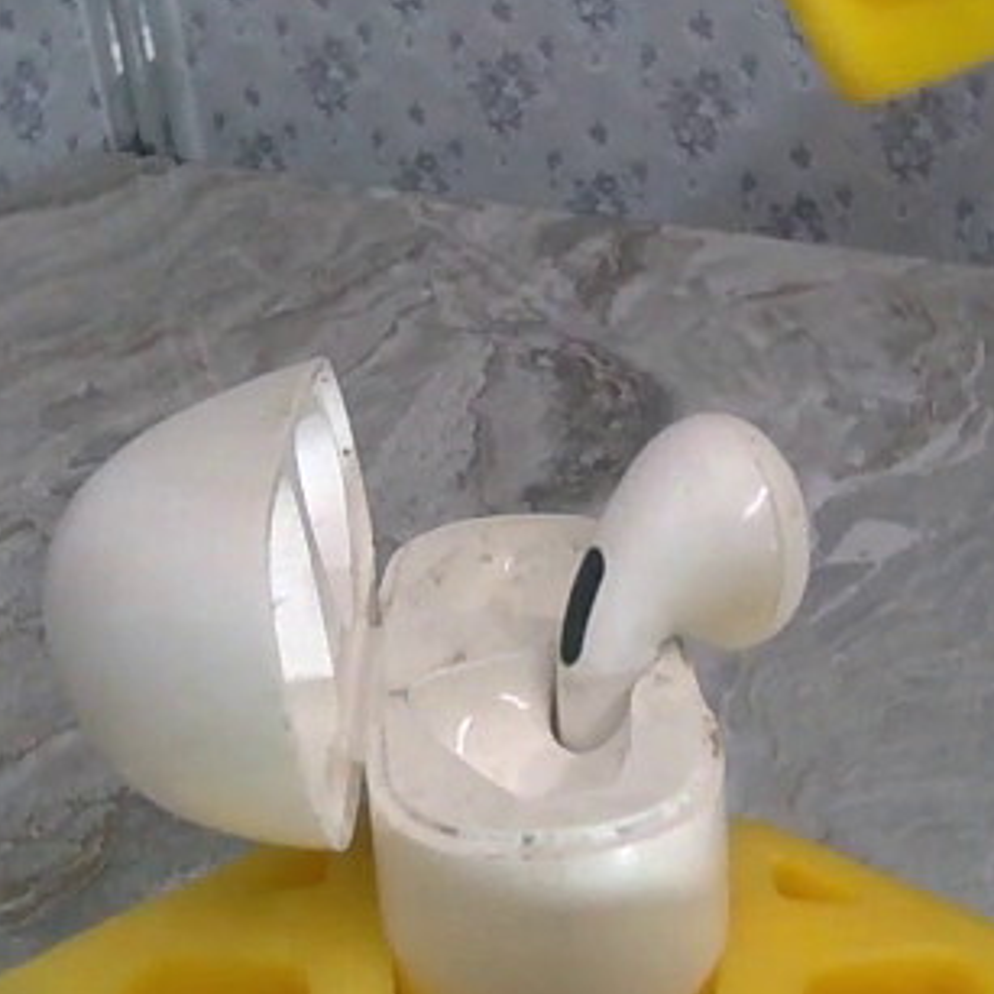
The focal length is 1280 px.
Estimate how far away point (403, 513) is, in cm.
44.2
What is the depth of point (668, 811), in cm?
6.5
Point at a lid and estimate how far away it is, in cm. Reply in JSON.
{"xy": [212, 561], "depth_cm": 6.5}
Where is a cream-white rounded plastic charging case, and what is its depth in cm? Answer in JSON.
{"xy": [241, 675], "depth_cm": 6.2}
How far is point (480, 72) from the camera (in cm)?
73.4
